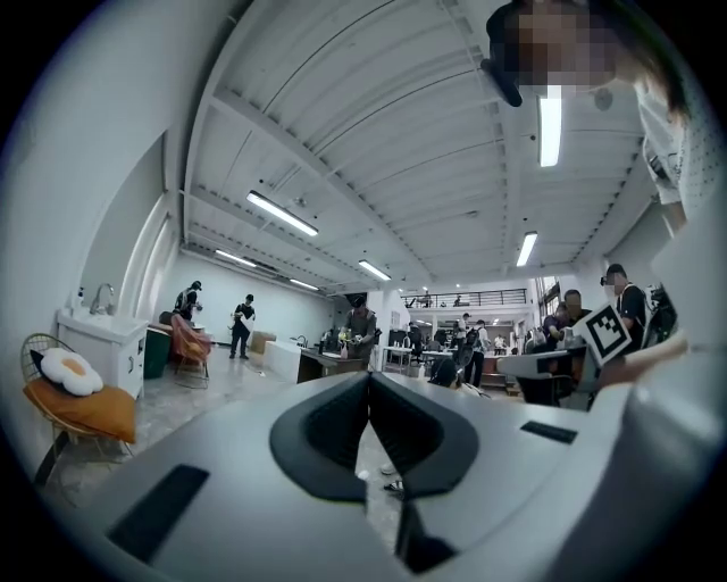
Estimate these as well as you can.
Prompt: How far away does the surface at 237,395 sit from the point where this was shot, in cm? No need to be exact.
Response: The surface at 237,395 sits about 177 cm away.

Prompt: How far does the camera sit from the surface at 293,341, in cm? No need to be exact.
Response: 481 cm from the camera.

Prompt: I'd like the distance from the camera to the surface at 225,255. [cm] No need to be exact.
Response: 388 cm.

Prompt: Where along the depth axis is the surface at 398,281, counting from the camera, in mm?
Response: That's 4956 mm.

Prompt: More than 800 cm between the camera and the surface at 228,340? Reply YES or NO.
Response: NO

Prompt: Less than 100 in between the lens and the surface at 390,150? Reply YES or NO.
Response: YES

